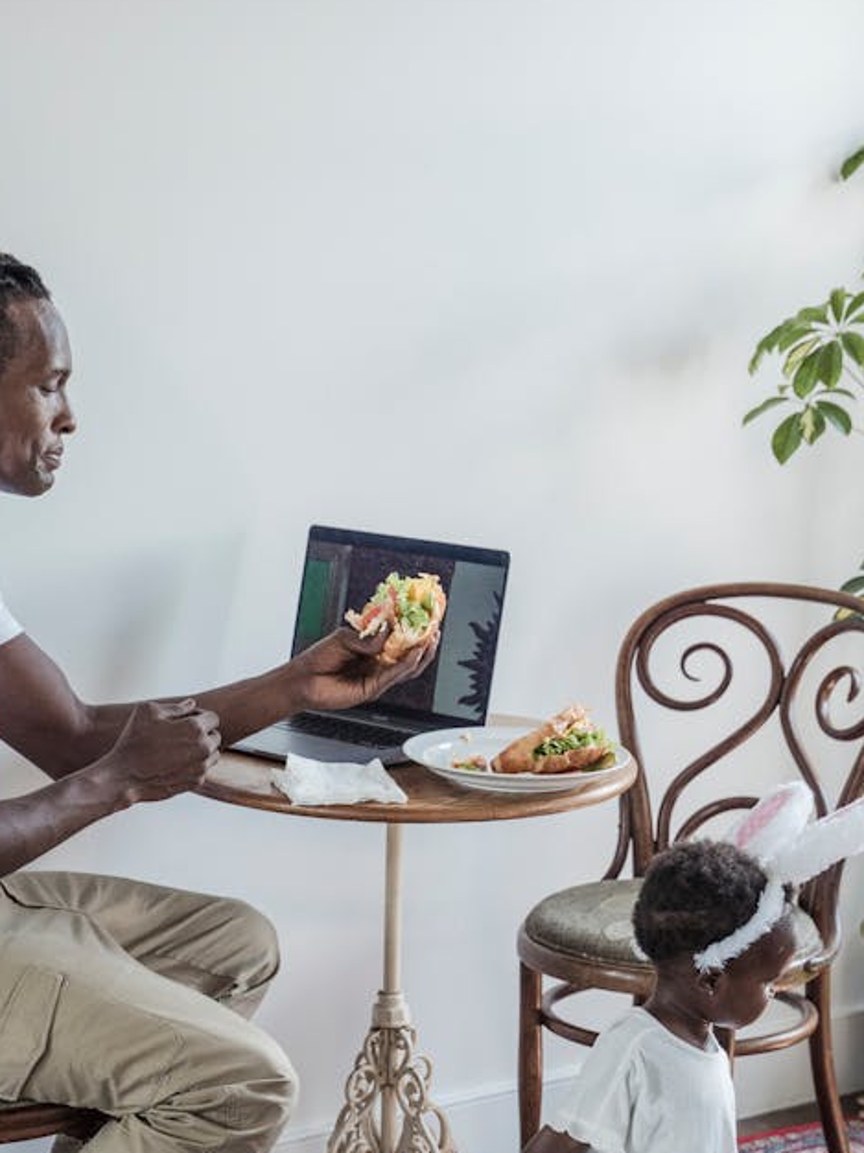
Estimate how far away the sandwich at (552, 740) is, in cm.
238.5
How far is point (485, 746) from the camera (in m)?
2.439
